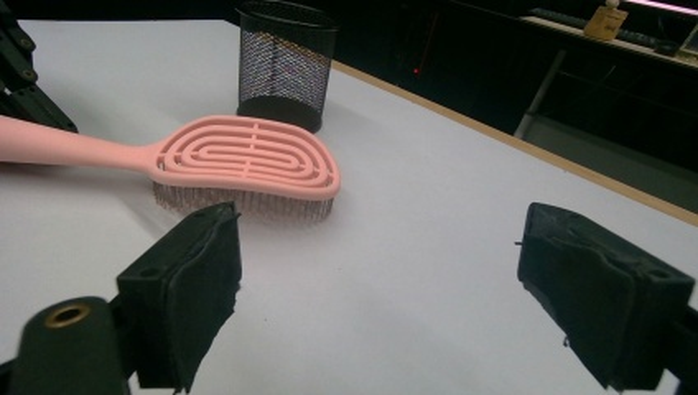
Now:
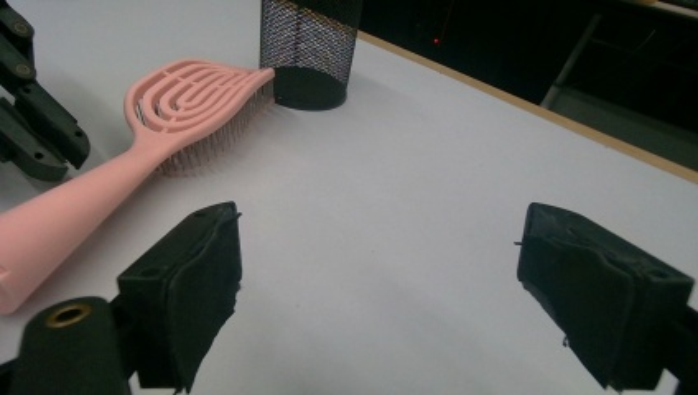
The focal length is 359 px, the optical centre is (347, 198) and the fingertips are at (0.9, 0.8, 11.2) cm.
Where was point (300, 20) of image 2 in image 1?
[277, 53]
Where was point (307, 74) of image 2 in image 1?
[283, 103]
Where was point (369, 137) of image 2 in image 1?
[342, 162]
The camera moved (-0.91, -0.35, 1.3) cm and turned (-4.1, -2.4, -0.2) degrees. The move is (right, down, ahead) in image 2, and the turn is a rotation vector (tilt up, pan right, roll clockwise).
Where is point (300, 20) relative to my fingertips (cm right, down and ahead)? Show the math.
Match in image 1: (277, 53)
Lens distortion: small
Without the rotation = (277, 53) rotated by (4.1, 2.4, 0.2) degrees = (291, 23)
Disparity in x = 291 - 300 = -9 px, too small to triangulate
Estimated depth ≈ 26.4 cm
Right of the camera = (x - centre x) · depth / focal length = (300 - 347) · 26.4 / 359 = -3.5 cm
Down from the camera = (y - centre y) · depth / focal length = (20 - 198) · 26.4 / 359 = -13.1 cm
From the fingertips = (right, down, depth) - fingertips = (-3.5, -13.1, 26.4) - (0.9, 0.8, 11.2) = (-4.4, -13.9, 15.2) cm
Is that point where the fingertips would close? no
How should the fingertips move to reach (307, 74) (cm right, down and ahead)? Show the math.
Match in image 1: (283, 103)
Lens distortion: small
Without the rotation = (283, 103) rotated by (4.1, 2.4, 0.2) degrees = (298, 75)
Disparity in x = 298 - 307 = -9 px, too small to triangulate
Estimated depth ≈ 29.2 cm
Right of the camera = (x - centre x) · depth / focal length = (307 - 347) · 29.2 / 359 = -3.3 cm
Down from the camera = (y - centre y) · depth / focal length = (74 - 198) · 29.2 / 359 = -10.1 cm
From the fingertips = (right, down, depth) - fingertips = (-3.3, -10.1, 29.2) - (0.9, 0.8, 11.2) = (-4.2, -10.9, 18.0) cm
Is that point where the fingertips would close? no
